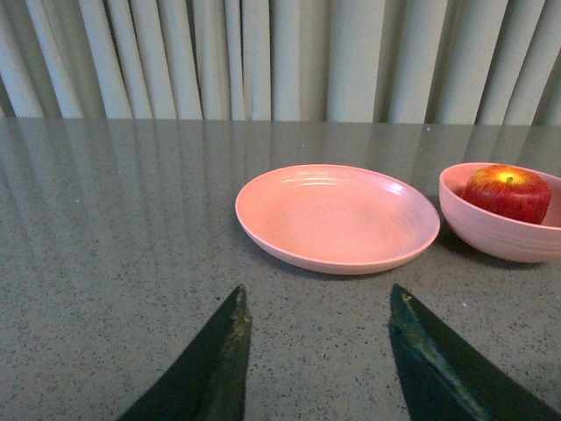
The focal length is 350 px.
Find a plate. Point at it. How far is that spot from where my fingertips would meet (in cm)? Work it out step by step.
Where the fingertips would meet: pixel (310, 289), depth ~ 10.2 cm
Plate: pixel (342, 219), depth ~ 36.5 cm
Forward = object depth - fingertip depth = 36.5 - 10.2 = 26.3 cm
Right of the fingertips ~ 5.6 cm
Down from the fingertips ~ -1.7 cm
Straight-line distance = sqrt(forward**2 + right**2 + down**2) = sqrt(26.3**2 + 5.6**2 + (-1.7)**2) = 26.9 cm
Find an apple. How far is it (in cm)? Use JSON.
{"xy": [511, 192], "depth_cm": 30.2}
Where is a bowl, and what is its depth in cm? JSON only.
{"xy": [507, 239], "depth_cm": 27.4}
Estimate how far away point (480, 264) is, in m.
0.31
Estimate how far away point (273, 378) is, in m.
0.21
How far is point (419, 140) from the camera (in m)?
0.63
